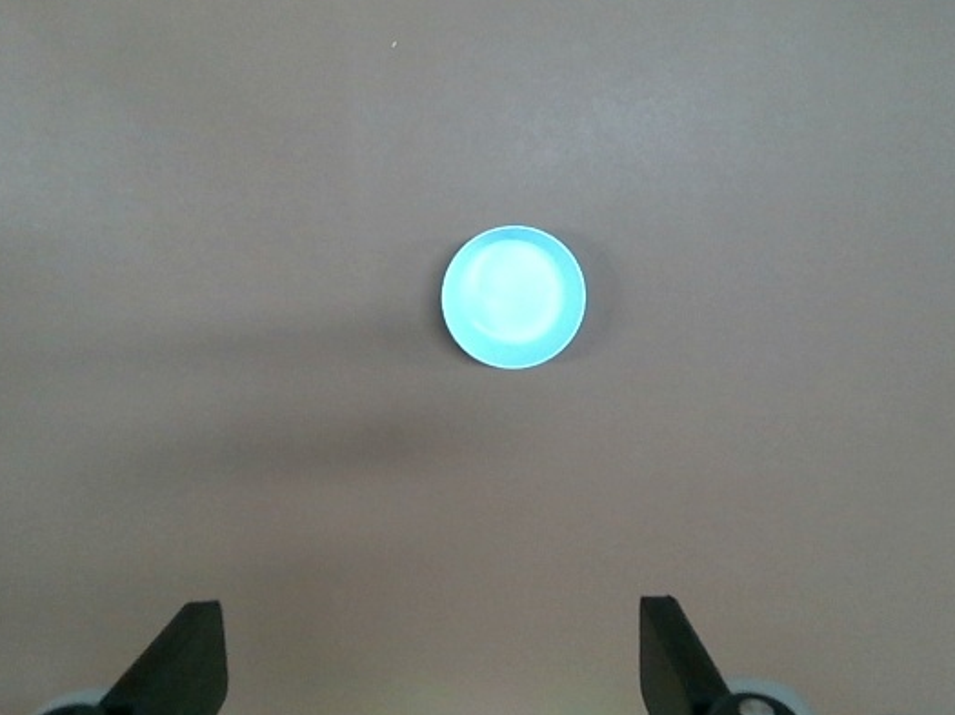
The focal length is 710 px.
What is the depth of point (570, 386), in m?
0.640
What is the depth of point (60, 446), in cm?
65.4
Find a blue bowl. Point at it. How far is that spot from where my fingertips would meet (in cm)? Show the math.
Where the fingertips would meet: pixel (433, 610), depth ≈ 16.4 cm
Blue bowl: pixel (513, 297), depth ≈ 61.6 cm
Ahead = object depth − fingertip depth = 61.6 − 16.4 = 45.2 cm
Right of the fingertips ≈ 4.1 cm
Down from the fingertips ≈ -10.9 cm
Total distance = √(ahead² + right² + down²) = √(45.2² + 4.1² + (-10.9)²) = 46.7 cm
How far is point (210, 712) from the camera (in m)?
0.140
